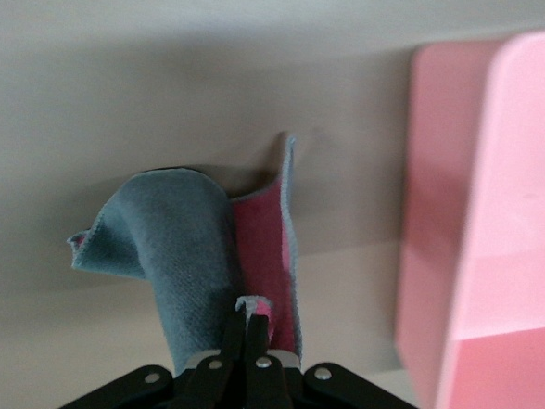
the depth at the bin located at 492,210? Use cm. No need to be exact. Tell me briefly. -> 31 centimetres, roughly.
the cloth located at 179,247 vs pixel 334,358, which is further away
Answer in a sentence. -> Pixel 334,358 is further.
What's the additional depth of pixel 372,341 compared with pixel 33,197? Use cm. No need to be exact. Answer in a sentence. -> Depth difference is 11 centimetres.
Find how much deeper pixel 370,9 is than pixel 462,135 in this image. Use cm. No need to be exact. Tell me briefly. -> Looks like 4 centimetres.
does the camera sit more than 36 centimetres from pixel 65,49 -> no
